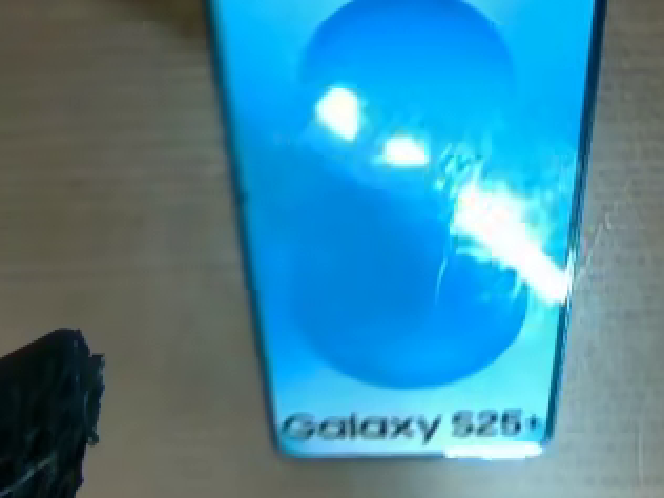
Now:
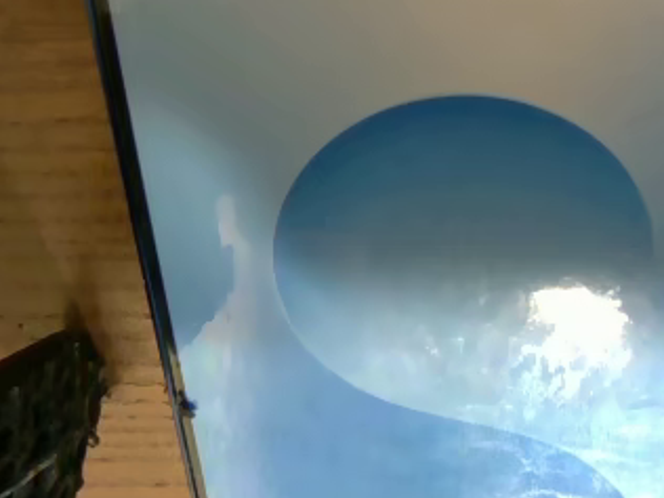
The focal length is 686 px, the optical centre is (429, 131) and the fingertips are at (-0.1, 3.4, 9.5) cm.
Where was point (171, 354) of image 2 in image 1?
[235, 160]
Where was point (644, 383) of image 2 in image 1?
[521, 168]
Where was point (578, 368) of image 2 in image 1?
[479, 160]
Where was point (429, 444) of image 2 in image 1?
[400, 213]
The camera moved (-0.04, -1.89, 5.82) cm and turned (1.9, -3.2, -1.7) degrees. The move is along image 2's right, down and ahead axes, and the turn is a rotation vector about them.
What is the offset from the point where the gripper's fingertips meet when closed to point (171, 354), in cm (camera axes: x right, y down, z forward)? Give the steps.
Match in image 1: (235, 160)
Lens distortion: small
Without the rotation = (235, 160) rotated by (-1.9, 3.2, 1.7) degrees = (274, 177)
Parallax in y = 177 − 354 = -177 px
Pixels from centre = 177 − 131 = 46 px
Depth = (focal length × move down − pixels from centre × move ahead) / parallax = (686 × (-1.89) − 46 × 5.82) / (-177) = (-1296.54 − 267.72) / (-177) = -1564.26 / (-177) = 8.8 cm
Right of the camera = (x − centre x) × depth / focal length = (171 − 429) × 8.8 / 686 = -3.3 cm
Down from the camera = (y − centre y) × depth / focal length = (354 − 131) × 8.8 / 686 = 2.9 cm
From the fingertips = (right, down, depth) − fingertips = (-3.3, 2.9, 8.8) − (-0.1, 3.4, 9.5) = (-3.2, -0.5, -0.7) cm
Between the fingers? maybe
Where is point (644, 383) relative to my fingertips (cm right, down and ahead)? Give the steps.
Match in image 1: (521, 168)
Lens distortion: small
Without the rotation = (521, 168) rotated by (-1.9, 3.2, 1.7) degrees = (559, 195)
Parallax in y = 195 − 383 = -188 px
Pixels from centre = 195 − 131 = 64 px
Depth = (focal length × move down − pixels from centre × move ahead) / parallax = (686 × (-1.89) − 64 × 5.82) / (-188) = (-1296.54 − 372.48) / (-188) = -1669.02 / (-188) = 8.9 cm
Right of the camera = (x − centre x) × depth / focal length = (644 − 429) × 8.9 / 686 = 2.8 cm
Down from the camera = (y − centre y) × depth / focal length = (383 − 131) × 8.9 / 686 = 3.3 cm
From the fingertips = (right, down, depth) − fingertips = (2.8, 3.3, 8.9) − (-0.1, 3.4, 9.5) = (2.9, -0.1, -0.6) cm
Between the fingers? maybe
